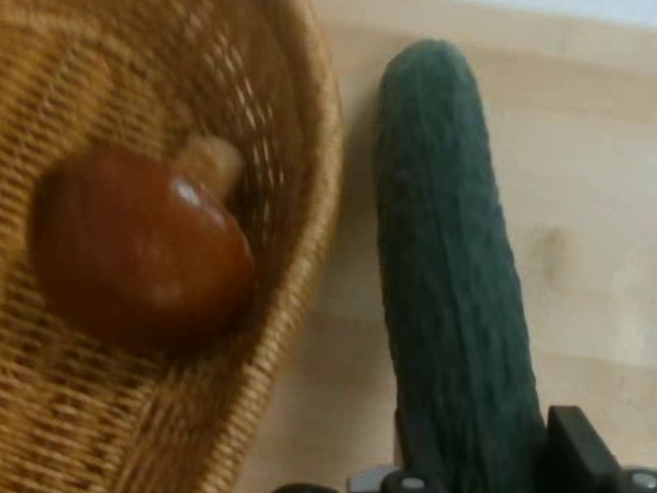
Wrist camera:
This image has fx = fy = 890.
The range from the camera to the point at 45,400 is 30.7cm.
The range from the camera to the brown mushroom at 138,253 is 26.1cm.
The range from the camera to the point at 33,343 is 31.4cm.
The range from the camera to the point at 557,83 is 34.3cm.
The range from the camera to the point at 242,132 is 32.9cm.
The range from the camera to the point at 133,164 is 26.9cm.
